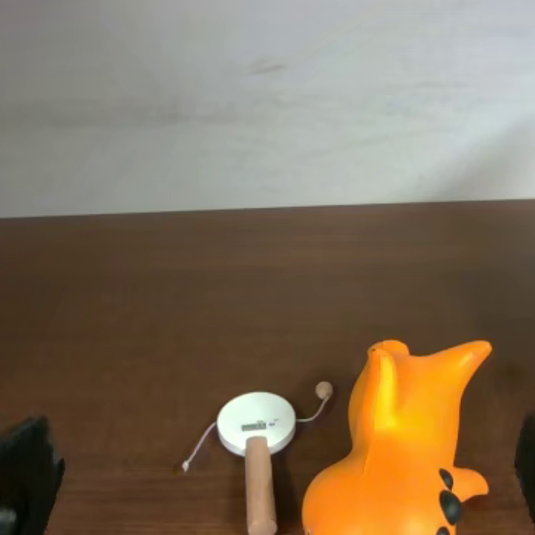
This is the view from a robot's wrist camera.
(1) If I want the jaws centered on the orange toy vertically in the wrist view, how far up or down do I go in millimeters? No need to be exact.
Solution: 104 mm down
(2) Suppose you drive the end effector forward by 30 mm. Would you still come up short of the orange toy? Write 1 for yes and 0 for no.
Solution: 1
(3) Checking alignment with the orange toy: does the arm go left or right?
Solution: right
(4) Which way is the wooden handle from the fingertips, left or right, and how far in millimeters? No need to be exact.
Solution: 17 mm left
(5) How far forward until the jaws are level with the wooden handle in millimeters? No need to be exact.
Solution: 107 mm
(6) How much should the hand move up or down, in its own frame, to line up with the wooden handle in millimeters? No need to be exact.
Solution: 148 mm down
